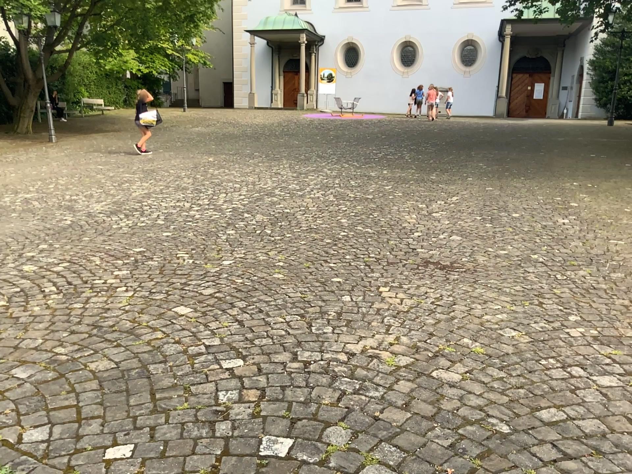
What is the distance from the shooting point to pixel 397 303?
3182 millimetres

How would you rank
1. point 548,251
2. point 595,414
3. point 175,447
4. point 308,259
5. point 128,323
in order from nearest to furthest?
1. point 175,447
2. point 595,414
3. point 128,323
4. point 308,259
5. point 548,251

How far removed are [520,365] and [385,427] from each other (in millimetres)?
864

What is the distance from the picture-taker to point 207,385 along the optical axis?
2.10m

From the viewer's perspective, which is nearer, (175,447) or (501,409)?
(175,447)

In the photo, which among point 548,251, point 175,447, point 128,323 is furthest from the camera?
point 548,251

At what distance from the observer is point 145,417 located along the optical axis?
1.86 meters

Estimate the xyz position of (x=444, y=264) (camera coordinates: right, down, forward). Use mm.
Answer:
(1050, 212, 4129)

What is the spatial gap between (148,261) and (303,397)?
7.71ft

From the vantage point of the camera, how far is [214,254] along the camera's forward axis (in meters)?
4.25

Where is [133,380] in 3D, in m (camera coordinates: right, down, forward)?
(-0.72, 0.58, 2.13)

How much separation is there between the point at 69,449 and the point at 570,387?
6.21 feet

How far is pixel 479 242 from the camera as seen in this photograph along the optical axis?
4.84 m

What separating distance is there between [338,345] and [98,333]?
3.90 ft

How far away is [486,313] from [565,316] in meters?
0.45

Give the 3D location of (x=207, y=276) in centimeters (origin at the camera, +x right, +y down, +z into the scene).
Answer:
(-72, 27, 366)

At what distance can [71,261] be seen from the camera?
3.93 meters

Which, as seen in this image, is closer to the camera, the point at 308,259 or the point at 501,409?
the point at 501,409

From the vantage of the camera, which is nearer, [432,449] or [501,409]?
[432,449]

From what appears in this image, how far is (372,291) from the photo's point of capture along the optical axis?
3414 mm

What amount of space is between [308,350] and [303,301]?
29.2 inches

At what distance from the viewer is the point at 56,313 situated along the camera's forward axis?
2873 mm

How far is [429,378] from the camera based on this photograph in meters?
2.23
